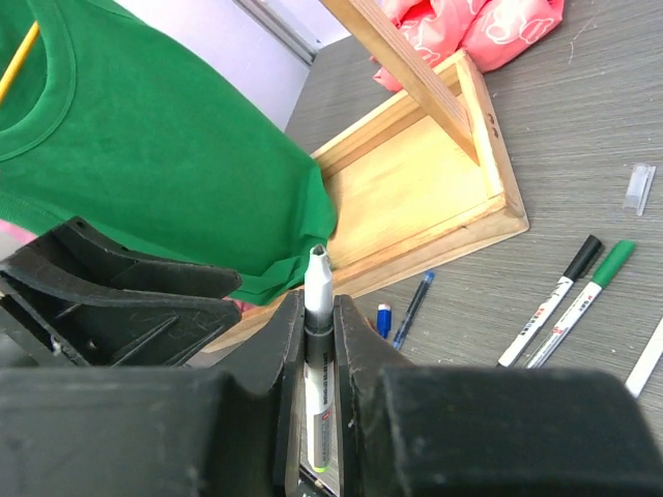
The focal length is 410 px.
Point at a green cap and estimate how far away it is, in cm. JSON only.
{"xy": [625, 247], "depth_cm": 31.9}
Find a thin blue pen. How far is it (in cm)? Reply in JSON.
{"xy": [429, 274], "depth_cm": 44.7}
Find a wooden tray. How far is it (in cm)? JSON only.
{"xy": [418, 204], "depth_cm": 49.7}
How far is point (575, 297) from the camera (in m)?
0.339
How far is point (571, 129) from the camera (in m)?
0.398
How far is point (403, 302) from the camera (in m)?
0.466
